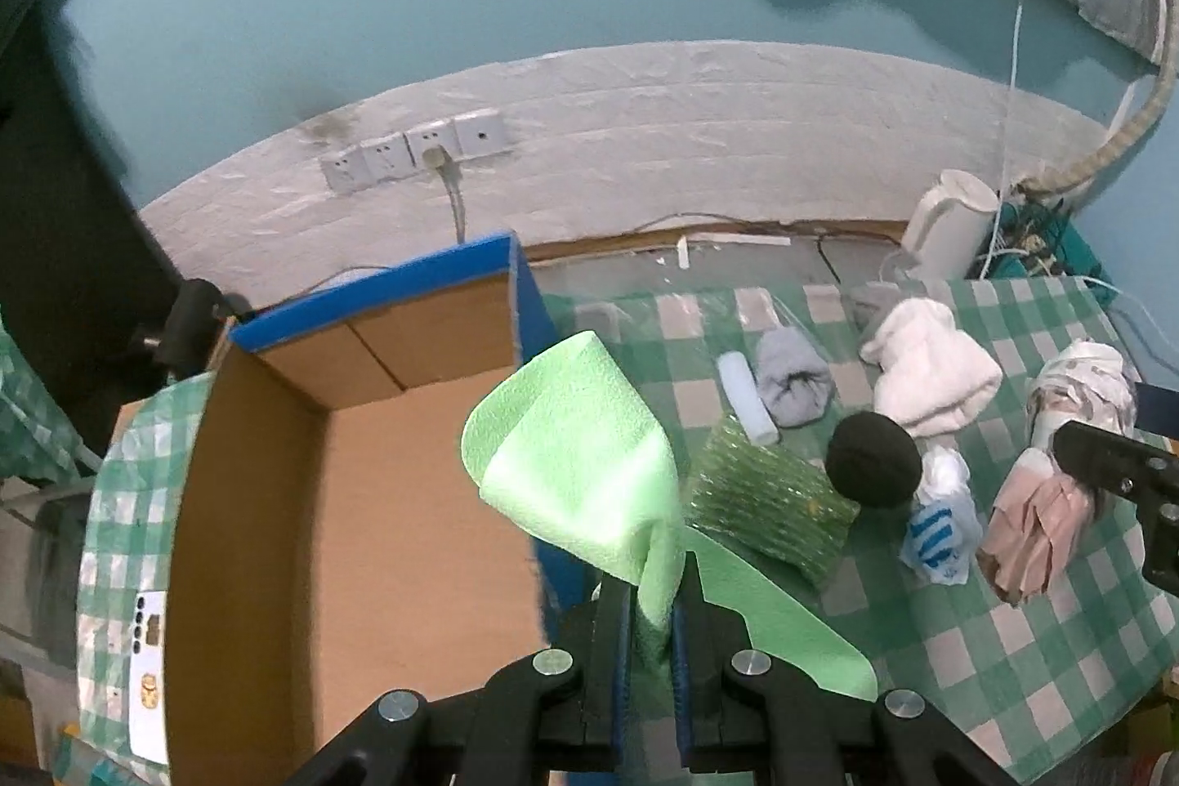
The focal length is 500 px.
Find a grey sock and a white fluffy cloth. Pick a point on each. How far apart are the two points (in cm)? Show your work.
Grey sock: at (791, 379), depth ≈ 31.5 cm
White fluffy cloth: at (926, 370), depth ≈ 28.8 cm
Gap across the image ≈ 8.9 cm
Depth gap = 31.5 - 28.8 = 2.7 cm
Straight-line distance = √(gap across the image² + depth gap²) = √(8.9² + 2.7²) = 9.3 cm
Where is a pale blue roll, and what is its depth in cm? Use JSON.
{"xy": [747, 395], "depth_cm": 31.8}
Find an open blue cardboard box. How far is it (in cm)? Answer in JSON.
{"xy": [361, 504], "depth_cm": 30.4}
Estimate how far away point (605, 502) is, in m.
0.10
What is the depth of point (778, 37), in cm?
56.4
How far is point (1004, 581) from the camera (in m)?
0.12
